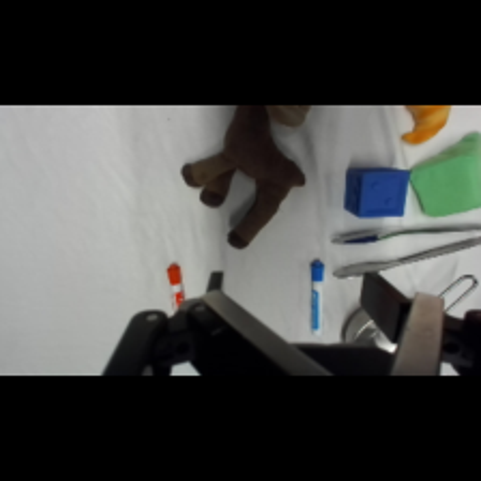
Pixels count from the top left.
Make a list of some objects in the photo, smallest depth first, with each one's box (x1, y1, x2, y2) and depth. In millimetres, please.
blue cube: [346, 167, 410, 219]; 323 mm
brown stuffed animal: [183, 105, 305, 249]; 324 mm
orange plush toy: [404, 105, 451, 144]; 327 mm
green cloth: [410, 133, 481, 217]; 338 mm
silver utensil: [333, 225, 481, 245]; 378 mm
blue marker: [311, 260, 324, 335]; 386 mm
red marker: [167, 264, 185, 311]; 388 mm
silver utensil: [341, 275, 479, 354]; 389 mm
silver utensil: [333, 236, 481, 279]; 394 mm

